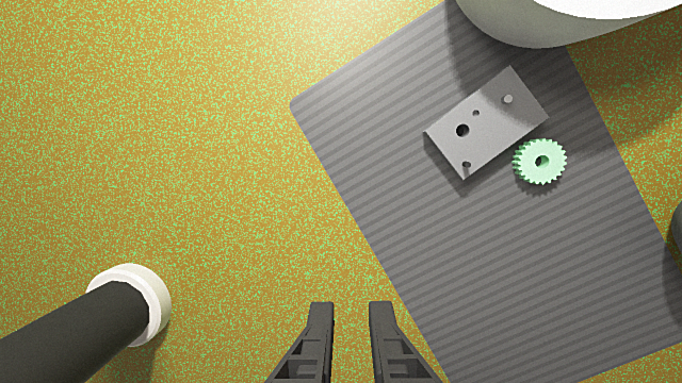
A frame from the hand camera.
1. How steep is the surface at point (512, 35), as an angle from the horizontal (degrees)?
83°
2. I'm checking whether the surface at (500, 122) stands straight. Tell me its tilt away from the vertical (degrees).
90°
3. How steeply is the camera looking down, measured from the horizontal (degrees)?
79°
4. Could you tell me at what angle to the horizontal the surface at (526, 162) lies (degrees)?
0°
